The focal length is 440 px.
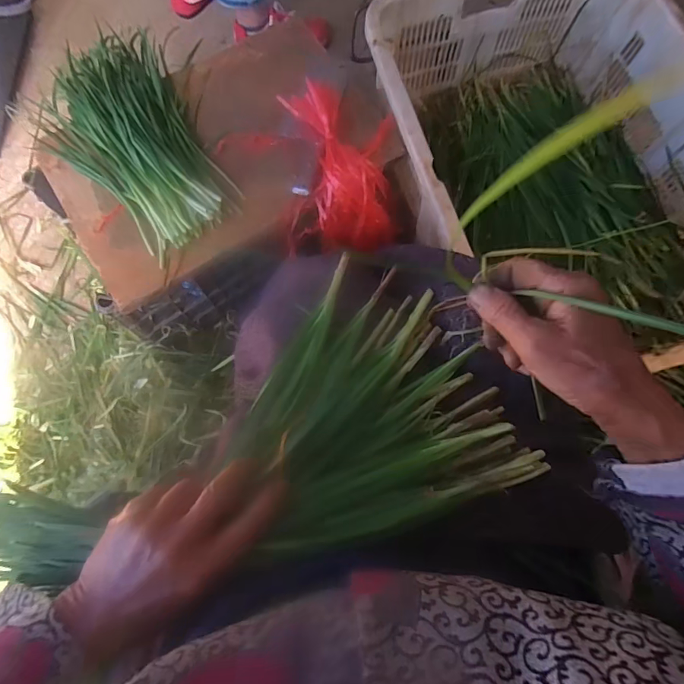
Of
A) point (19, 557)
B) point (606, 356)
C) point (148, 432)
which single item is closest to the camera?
point (606, 356)

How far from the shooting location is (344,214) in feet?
2.338

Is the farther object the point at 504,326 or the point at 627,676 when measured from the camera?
the point at 504,326

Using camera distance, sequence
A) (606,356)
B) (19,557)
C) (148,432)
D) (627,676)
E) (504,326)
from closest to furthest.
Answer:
(627,676)
(606,356)
(504,326)
(19,557)
(148,432)

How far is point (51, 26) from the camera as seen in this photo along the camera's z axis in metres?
1.190

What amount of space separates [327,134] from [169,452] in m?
0.555

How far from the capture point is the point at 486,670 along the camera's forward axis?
8.27 inches

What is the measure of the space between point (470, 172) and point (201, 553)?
72.7cm

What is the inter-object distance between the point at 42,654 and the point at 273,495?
165mm

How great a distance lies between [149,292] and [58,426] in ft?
1.216

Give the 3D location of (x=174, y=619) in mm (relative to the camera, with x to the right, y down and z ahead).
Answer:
(-110, 182, 287)

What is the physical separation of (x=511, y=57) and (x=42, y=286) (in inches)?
44.11

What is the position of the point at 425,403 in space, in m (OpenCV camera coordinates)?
(0.072, 0.053, 0.375)

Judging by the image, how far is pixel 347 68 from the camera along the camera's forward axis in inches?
31.06

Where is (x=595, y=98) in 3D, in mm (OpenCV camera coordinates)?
(512, -492, 881)

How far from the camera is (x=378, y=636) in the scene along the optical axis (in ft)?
0.725

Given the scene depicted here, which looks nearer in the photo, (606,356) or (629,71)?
(606,356)

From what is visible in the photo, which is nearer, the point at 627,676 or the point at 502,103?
the point at 627,676

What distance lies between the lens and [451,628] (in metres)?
0.225

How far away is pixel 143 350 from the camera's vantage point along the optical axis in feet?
2.594

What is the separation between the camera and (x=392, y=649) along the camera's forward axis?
21.6 centimetres

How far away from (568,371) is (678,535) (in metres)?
0.123

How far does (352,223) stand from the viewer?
724 mm
